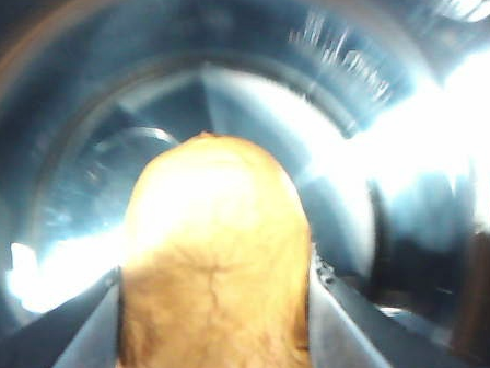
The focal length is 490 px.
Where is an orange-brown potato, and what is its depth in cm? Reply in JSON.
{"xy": [214, 273], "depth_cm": 11.2}
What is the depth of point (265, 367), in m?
0.11
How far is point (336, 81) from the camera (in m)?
0.19
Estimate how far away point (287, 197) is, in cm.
12.2
